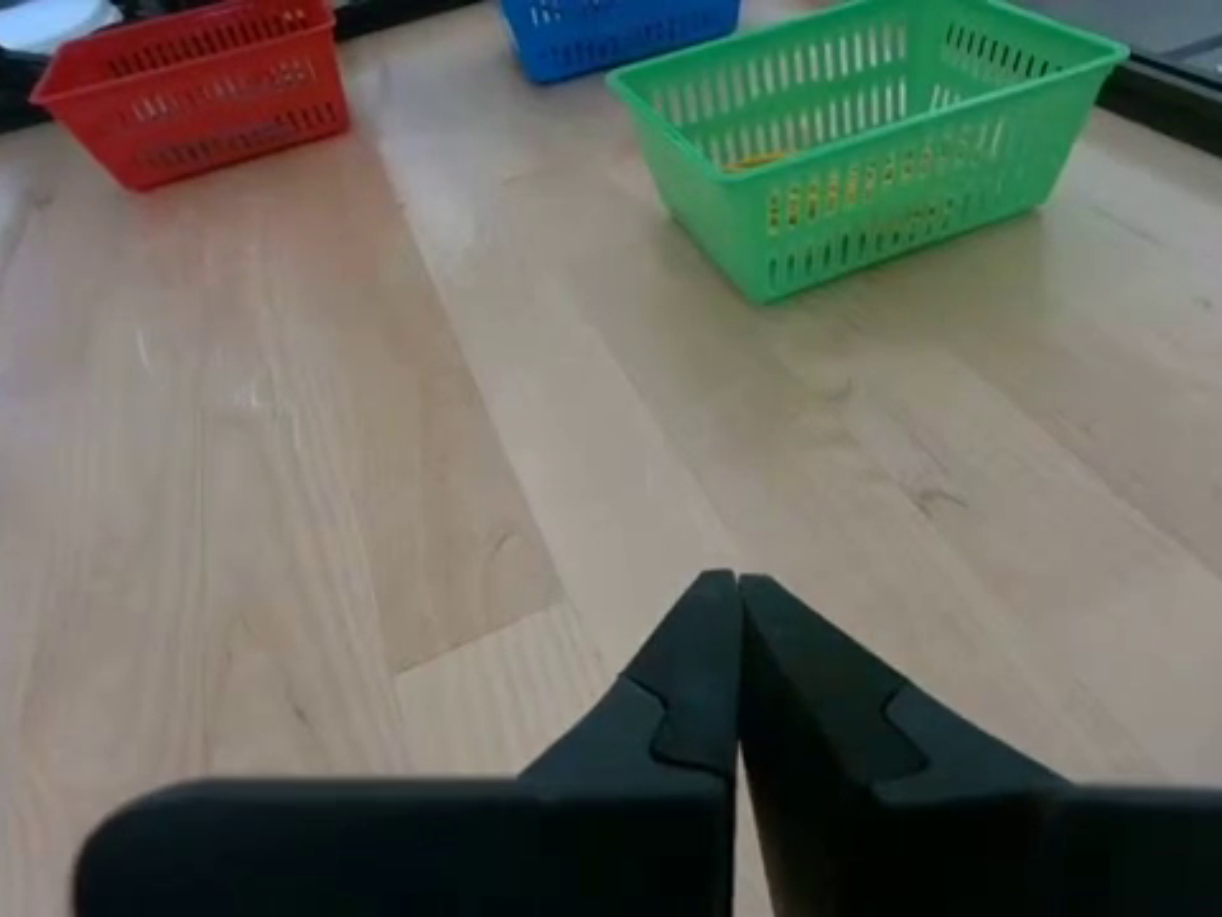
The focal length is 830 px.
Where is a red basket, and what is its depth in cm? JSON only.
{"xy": [194, 90], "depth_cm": 41.7}
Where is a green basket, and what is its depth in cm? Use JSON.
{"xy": [892, 174], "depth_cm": 26.5}
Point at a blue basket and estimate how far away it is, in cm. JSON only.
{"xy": [586, 42], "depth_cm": 46.2}
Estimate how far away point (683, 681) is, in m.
0.073
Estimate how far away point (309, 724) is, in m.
0.198
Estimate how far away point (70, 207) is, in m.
0.445
